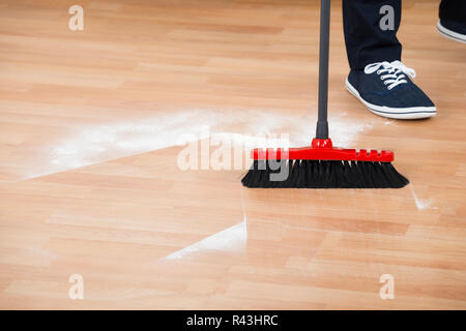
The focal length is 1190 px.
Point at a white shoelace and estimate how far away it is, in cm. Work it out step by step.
Position in the image: (390, 72)
Endpoints: (365, 67), (415, 76)
Size in the image = √((415 - 365)² + (76 - 67)²) = 51 px
Actual size ≈ 12.3 cm
Depth = focal length × actual size / size in the image = 1190 × 12.3 / 51 = 287.0 cm
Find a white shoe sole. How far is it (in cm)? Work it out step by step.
Position in the image: (395, 111)
Endpoints: (346, 88), (434, 115)
Size in the image = √((434 - 346)² + (115 - 88)²) = 92 px
Actual size ≈ 21.0 cm
Depth = focal length × actual size / size in the image = 1190 × 21.0 / 92 = 271.6 cm
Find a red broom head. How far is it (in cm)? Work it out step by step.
Position in the image: (322, 153)
Endpoints: (252, 152), (392, 154)
Size in the image = √((392 - 252)² + (154 - 152)²) = 140 px
Actual size ≈ 28.6 cm
Depth = focal length × actual size / size in the image = 1190 × 28.6 / 140 = 243.1 cm
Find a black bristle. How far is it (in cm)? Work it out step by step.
Position in the image: (324, 175)
Endpoints: (245, 175), (407, 181)
Size in the image = √((407 - 245)² + (181 - 175)²) = 162 px
Actual size ≈ 33.2 cm
Depth = focal length × actual size / size in the image = 1190 × 33.2 / 162 = 243.9 cm
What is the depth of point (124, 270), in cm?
219.4
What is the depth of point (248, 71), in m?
3.035
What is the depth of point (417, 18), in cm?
345.1
